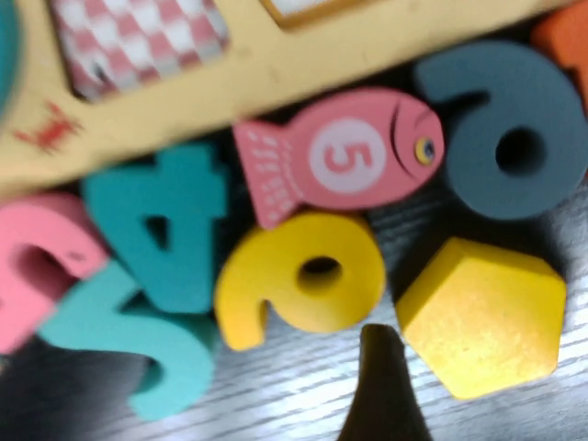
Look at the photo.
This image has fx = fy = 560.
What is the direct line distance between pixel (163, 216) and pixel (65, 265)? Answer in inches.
About 0.9 inches apart.
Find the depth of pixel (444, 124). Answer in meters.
0.114 meters.
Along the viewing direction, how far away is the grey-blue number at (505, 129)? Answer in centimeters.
Its depth is about 11.0 centimeters.
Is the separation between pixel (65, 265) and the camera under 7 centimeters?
No
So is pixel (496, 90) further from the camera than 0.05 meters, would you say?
Yes
